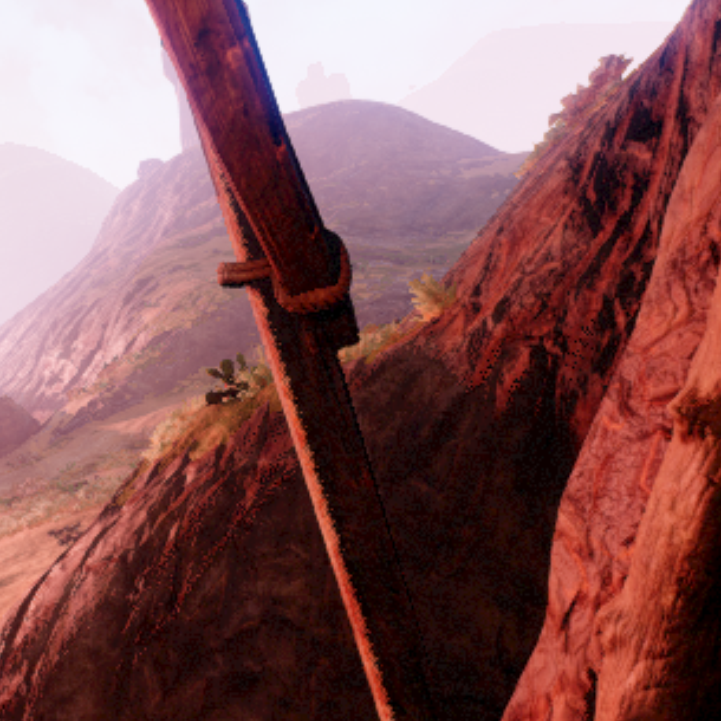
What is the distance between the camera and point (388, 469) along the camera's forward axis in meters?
5.44

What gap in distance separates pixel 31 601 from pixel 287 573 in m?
2.62

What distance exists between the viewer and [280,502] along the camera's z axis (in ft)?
18.5

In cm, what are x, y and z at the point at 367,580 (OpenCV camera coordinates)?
(1, 88, 306)

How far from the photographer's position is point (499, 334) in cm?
564

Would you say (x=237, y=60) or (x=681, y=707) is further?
(x=681, y=707)

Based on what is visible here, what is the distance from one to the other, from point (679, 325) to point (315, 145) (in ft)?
253

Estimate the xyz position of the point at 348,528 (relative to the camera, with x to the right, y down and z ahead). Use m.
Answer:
(-0.07, 0.66, 3.01)

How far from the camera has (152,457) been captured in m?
6.90

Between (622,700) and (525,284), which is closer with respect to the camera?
(622,700)

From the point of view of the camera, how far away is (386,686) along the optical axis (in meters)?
3.16

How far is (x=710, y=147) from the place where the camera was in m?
3.53

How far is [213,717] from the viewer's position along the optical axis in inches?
189

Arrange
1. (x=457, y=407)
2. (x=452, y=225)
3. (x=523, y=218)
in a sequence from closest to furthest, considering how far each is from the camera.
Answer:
(x=457, y=407) < (x=523, y=218) < (x=452, y=225)

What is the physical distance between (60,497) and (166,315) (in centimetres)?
2327

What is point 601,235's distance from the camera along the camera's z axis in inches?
221

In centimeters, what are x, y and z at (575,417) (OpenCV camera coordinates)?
(126, 36, 500)

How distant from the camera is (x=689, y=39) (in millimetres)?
5604

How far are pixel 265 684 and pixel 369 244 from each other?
5232 centimetres

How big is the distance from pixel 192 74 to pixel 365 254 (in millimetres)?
49081

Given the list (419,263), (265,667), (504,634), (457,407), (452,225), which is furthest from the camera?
(452,225)

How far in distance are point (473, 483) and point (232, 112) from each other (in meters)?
3.61

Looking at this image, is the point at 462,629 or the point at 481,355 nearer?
the point at 462,629
